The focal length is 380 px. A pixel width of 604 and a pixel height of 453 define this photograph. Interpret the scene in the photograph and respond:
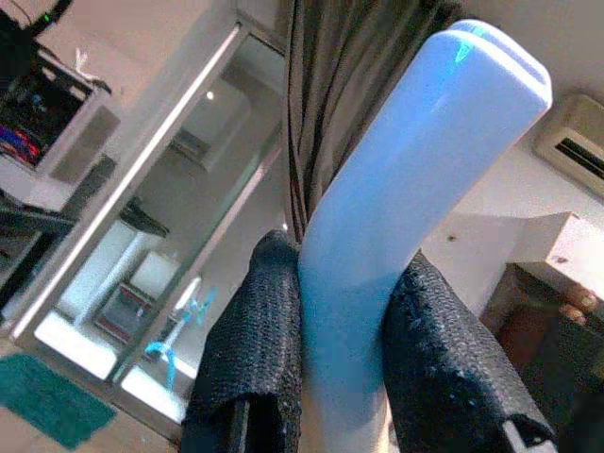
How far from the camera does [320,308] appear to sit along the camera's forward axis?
0.250ft

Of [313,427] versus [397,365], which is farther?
[313,427]

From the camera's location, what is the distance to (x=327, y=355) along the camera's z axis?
78 millimetres

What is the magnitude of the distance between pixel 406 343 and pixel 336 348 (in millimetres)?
18

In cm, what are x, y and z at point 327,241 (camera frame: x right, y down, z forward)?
(0.5, 0.3, 7.4)

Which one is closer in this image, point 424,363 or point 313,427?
point 424,363

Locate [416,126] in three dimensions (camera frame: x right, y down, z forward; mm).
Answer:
(20, -17, 67)

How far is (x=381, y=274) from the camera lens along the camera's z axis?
0.073 m

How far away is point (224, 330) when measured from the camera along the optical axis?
2.44 inches

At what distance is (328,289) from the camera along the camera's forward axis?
0.245ft

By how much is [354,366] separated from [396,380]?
0.015 m

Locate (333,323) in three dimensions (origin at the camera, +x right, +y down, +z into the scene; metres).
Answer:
(0.006, 0.020, 0.076)

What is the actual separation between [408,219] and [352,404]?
4.2cm

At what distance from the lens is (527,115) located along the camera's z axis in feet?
0.222

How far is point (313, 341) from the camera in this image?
7.8cm

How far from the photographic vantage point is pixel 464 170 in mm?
70

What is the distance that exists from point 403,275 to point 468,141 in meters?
0.027

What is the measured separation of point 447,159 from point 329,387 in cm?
5.1

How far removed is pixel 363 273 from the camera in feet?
0.239

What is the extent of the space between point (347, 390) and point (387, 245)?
32 millimetres
